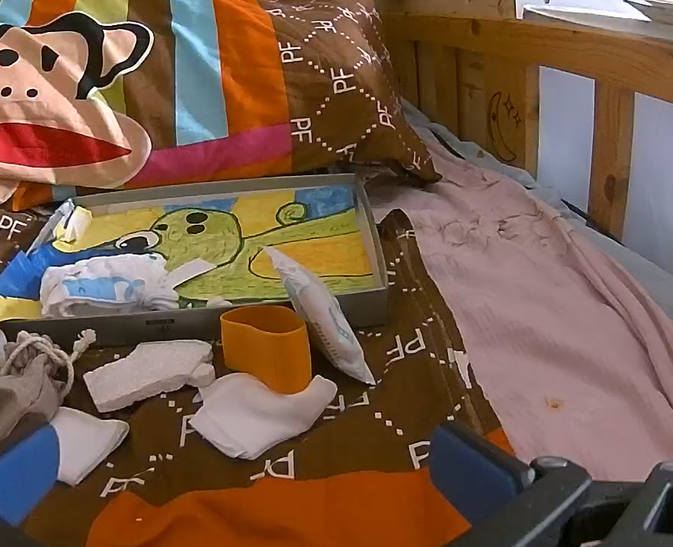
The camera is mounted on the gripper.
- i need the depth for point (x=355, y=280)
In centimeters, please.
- 52.9 centimeters.
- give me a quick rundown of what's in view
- A bed with a brown monkey-face pillow and matching patterned bedding, plus a pink sheet and a wooden rail on the right. A shallow grey tray with a painted green figure inside holds a few items, including a white bundle with a blue print. In front of it are an orange band, some folded white cloth-like pieces and a beige drawstring pouch.
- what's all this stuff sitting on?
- a bed with patterned bedding
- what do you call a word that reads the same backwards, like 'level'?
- It's called a palindrome.
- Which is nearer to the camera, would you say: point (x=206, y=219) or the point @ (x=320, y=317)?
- The point @ (x=320, y=317).
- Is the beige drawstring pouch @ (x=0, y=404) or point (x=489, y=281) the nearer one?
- The beige drawstring pouch @ (x=0, y=404).
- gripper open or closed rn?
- open, jaws wide apart
